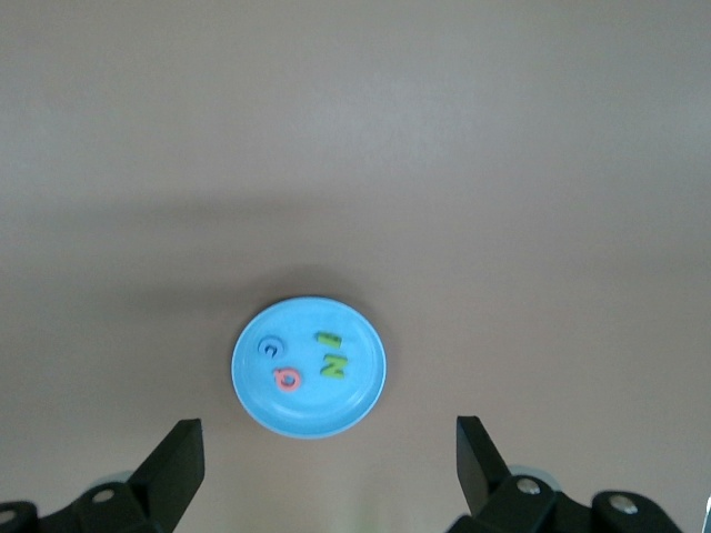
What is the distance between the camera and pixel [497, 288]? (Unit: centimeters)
About 57.3 cm
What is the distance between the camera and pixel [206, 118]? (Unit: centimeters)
About 49.3 cm
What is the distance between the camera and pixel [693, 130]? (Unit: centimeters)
About 54.3 cm
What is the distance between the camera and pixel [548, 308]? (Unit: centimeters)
About 58.6 cm
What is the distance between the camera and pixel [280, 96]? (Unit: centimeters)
About 49.4 cm
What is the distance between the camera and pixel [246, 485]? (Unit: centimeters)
About 61.4 cm
